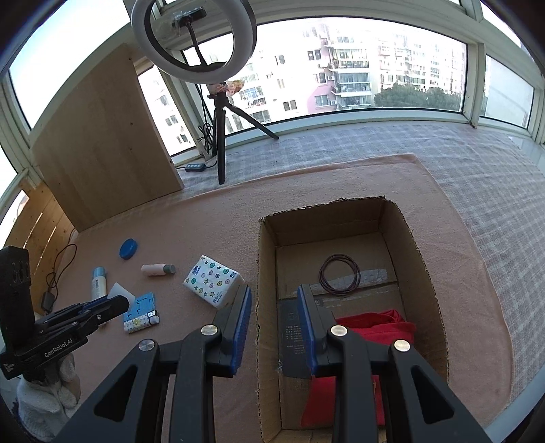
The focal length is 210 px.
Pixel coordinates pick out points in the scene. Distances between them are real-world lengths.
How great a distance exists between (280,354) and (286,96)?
56.6cm

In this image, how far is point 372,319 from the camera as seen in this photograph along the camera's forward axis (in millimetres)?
181

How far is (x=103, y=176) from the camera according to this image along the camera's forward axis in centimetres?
42.2

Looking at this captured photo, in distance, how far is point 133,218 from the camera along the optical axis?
1.536ft

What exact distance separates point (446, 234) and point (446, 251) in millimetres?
33

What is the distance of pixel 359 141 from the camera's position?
43.0 centimetres

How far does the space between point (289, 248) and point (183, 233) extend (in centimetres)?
21.1

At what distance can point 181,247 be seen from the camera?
357 millimetres

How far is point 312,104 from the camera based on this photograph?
486 mm

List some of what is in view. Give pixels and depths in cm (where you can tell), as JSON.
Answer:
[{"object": "red bag", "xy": [374, 327], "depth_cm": 17.0}, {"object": "cardboard box", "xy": [324, 222], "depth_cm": 26.8}, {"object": "ring-light tripod", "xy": [219, 136]}, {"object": "wooden board", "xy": [102, 153], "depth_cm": 37.8}]

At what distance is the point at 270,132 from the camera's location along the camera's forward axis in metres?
0.481

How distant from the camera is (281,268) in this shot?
0.280 meters

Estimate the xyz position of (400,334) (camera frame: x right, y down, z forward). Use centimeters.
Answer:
(11.7, 9.1, 15.4)

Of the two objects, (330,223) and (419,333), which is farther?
(330,223)

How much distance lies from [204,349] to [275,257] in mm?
226

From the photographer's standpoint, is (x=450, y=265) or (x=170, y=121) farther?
(x=170, y=121)

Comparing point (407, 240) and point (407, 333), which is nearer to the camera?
point (407, 333)

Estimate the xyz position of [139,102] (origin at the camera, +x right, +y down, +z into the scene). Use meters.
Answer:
(-0.291, -0.289, 0.316)
